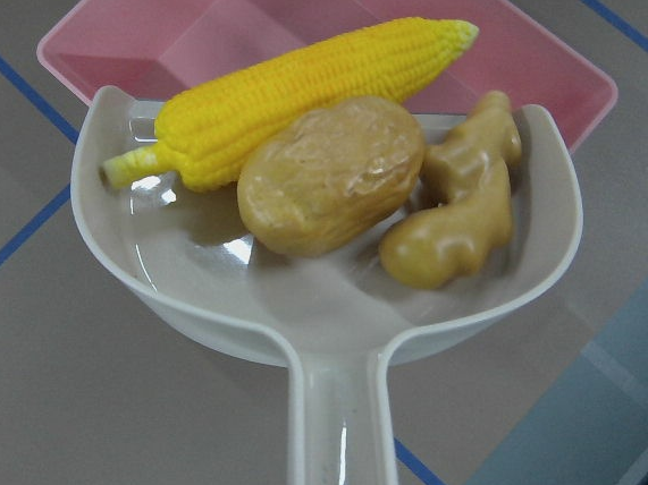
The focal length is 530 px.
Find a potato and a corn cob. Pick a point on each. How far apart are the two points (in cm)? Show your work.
Potato: at (339, 170), depth ≈ 21.5 cm
Corn cob: at (216, 121), depth ≈ 22.8 cm
Difference across the image ≈ 5.7 cm
Depth difference = 22.8 − 21.5 = 1.3 cm
Total distance = √(difference across the image² + depth difference²) = √(5.7² + 1.3²) = 5.8 cm
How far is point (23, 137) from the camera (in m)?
0.462
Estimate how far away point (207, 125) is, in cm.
22.7
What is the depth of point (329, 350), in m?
0.215
